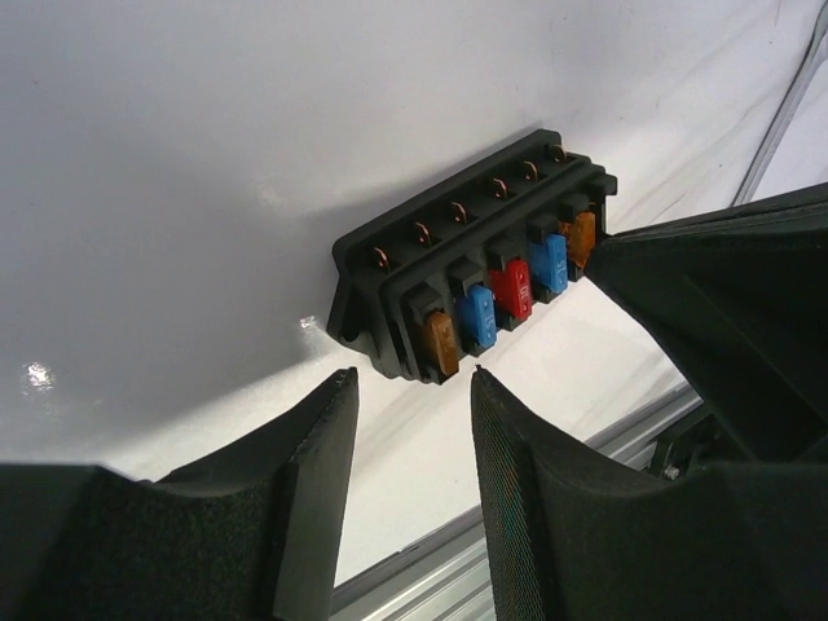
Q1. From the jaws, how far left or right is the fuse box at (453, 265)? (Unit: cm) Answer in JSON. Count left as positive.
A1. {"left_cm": -1.7}

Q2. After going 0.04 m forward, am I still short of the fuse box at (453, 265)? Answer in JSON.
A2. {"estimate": false}

